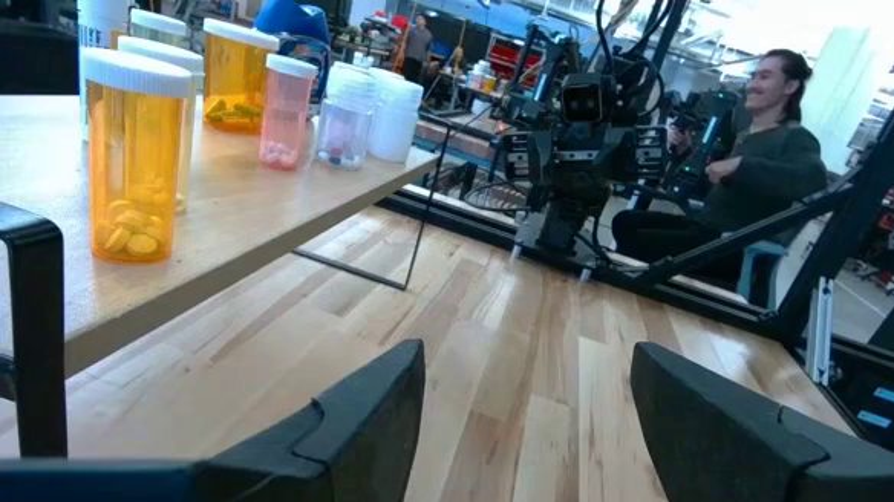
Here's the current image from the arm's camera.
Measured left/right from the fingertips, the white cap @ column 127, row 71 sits 11.1 cm to the left.
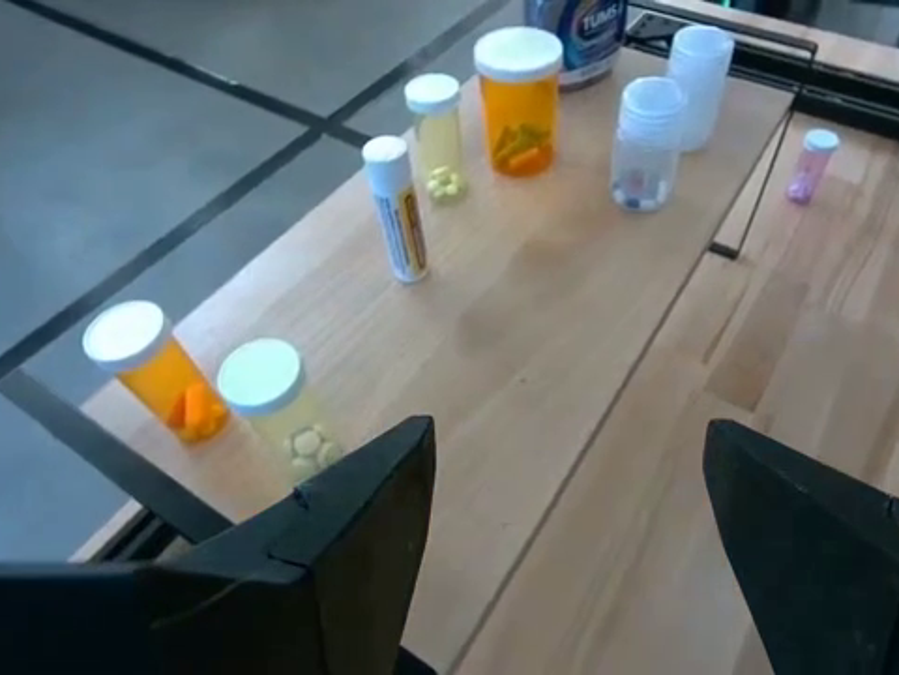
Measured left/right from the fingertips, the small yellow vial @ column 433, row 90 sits 5.6 cm to the left.
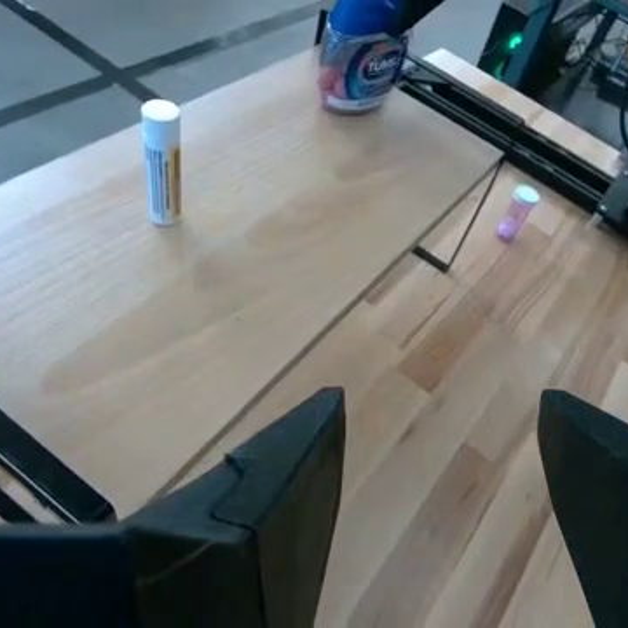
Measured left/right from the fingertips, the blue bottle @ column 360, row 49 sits 4.2 cm to the left.
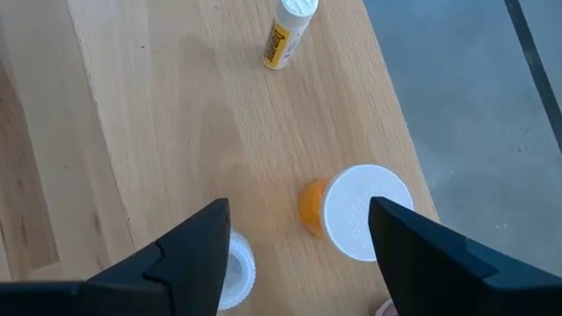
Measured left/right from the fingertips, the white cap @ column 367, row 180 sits 3.5 cm to the right.
